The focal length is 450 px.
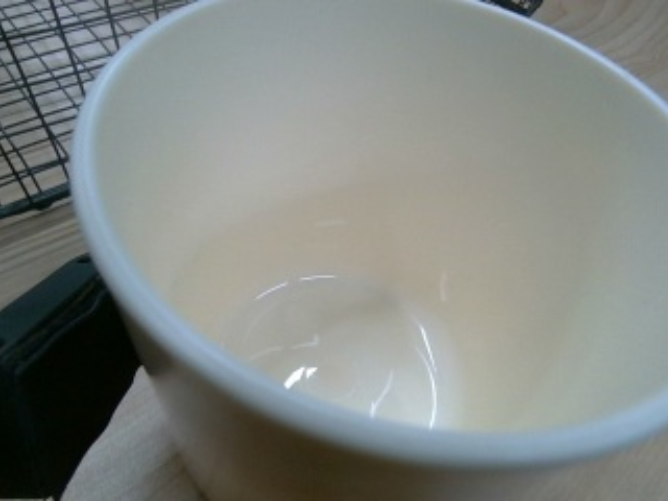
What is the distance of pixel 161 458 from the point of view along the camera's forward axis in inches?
4.55

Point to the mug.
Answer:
[426, 228]

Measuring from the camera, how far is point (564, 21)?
0.300 m

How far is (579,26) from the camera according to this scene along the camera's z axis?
30.2cm

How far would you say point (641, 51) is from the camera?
0.962 ft

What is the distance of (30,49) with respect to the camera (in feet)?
0.671

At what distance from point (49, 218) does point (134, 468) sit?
92 millimetres

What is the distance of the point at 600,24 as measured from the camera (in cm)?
30.9

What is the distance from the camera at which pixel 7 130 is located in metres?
0.175

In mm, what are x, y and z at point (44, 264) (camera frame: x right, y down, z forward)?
(-93, 4, 144)

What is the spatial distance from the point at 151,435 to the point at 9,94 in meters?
0.161

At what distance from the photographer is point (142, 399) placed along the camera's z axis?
0.123m

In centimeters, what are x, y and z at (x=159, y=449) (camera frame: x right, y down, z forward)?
(-4.6, 5.2, 11.7)

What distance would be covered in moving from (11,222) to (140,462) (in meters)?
0.096
